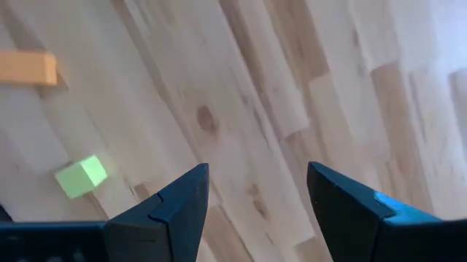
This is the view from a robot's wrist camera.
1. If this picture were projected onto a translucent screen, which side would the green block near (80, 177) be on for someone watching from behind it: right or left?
right
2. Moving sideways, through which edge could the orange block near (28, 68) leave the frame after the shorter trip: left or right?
left
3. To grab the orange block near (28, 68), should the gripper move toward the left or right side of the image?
left
